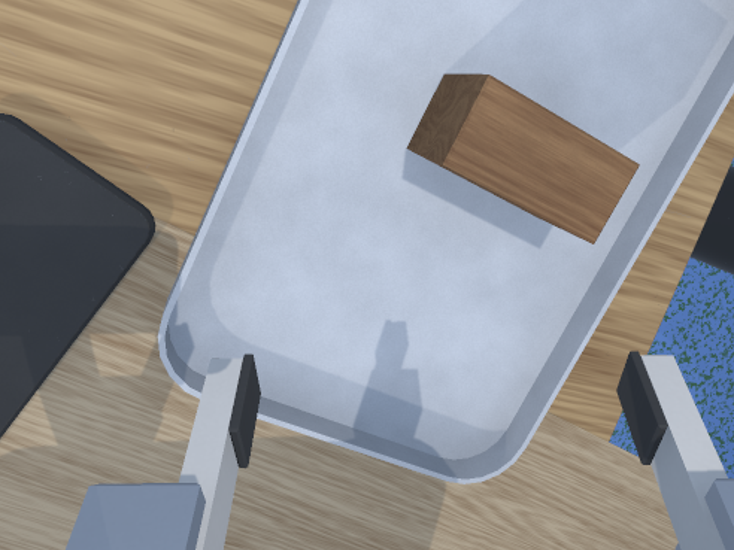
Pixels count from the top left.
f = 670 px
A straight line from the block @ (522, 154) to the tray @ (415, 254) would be 7.5 cm long.
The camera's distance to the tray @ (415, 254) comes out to 28.8 cm.
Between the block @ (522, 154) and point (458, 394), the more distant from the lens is point (458, 394).
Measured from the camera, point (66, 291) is 25.9 cm away.
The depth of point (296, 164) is 26.7 cm.
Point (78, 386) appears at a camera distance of 28.0 cm.
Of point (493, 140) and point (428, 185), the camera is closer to point (493, 140).
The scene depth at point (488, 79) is 22.0 cm.
